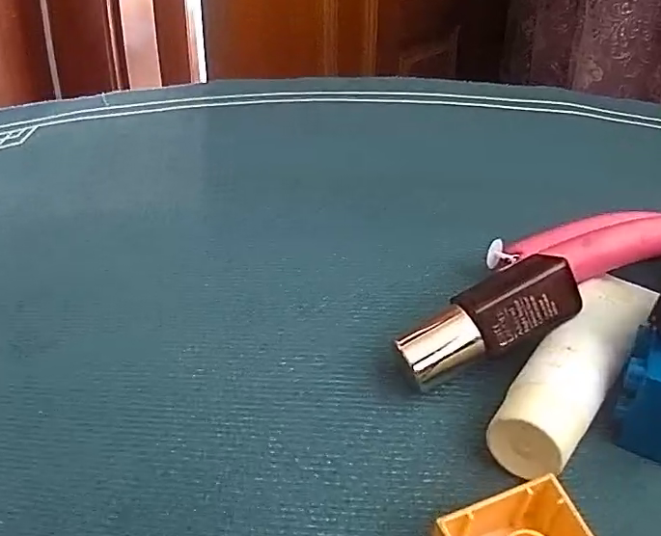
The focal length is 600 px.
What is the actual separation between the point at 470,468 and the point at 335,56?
500mm

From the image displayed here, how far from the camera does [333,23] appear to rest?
0.555 m

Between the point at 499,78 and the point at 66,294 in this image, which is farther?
the point at 499,78

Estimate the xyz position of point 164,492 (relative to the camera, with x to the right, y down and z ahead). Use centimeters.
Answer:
(-4.7, 6.0, 15.1)

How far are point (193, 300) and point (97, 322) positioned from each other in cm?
3.8

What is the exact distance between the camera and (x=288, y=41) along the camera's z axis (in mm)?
505

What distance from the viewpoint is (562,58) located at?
1.937ft

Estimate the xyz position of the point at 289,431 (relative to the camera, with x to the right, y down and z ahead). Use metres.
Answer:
(-0.012, 0.047, 0.167)

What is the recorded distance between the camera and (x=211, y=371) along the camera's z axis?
188mm

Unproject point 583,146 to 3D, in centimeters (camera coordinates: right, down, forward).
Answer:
(14.8, -7.9, 33.0)

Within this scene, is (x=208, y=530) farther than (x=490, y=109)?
No

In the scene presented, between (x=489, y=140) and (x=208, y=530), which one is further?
(x=489, y=140)

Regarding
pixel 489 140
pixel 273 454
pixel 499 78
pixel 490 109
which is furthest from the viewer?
pixel 499 78

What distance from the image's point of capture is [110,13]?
3.342ft

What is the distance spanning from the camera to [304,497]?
0.149 meters

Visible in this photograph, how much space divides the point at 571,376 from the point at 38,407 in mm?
168

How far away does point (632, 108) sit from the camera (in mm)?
392

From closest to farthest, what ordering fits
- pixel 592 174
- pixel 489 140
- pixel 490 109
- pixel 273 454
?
pixel 273 454 → pixel 592 174 → pixel 489 140 → pixel 490 109

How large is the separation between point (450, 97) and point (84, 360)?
28.9cm

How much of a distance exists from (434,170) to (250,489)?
19.5 cm

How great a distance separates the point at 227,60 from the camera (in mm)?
463

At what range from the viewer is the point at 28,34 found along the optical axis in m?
0.953

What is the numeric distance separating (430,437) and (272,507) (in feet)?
0.164
